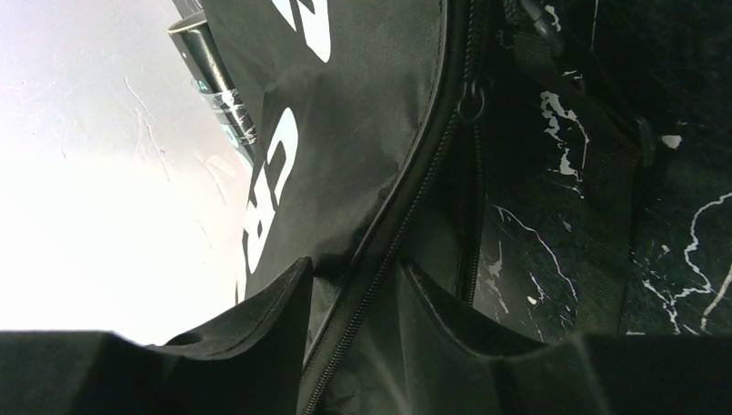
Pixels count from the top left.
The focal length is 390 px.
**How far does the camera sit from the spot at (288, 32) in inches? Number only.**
7.6

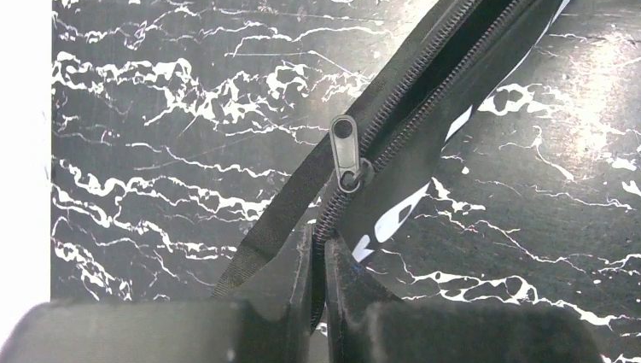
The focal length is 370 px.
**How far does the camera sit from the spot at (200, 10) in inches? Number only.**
15.1

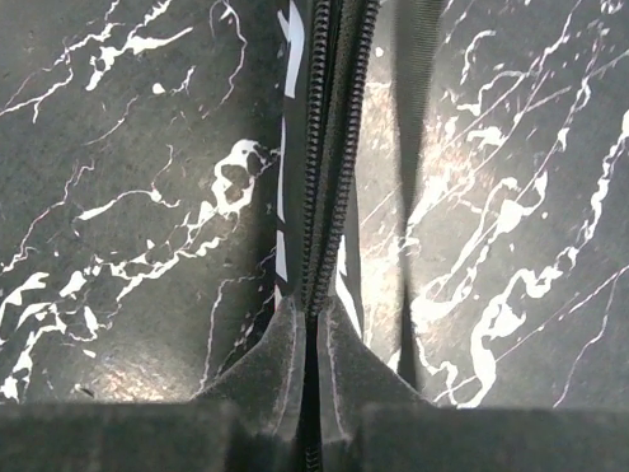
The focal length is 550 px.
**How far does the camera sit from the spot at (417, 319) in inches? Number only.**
12.0

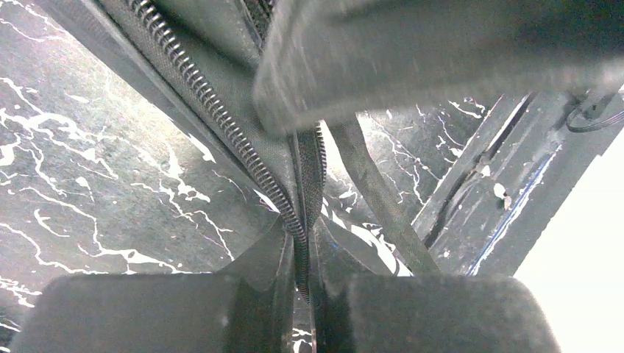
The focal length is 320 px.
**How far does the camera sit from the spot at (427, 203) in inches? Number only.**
12.6

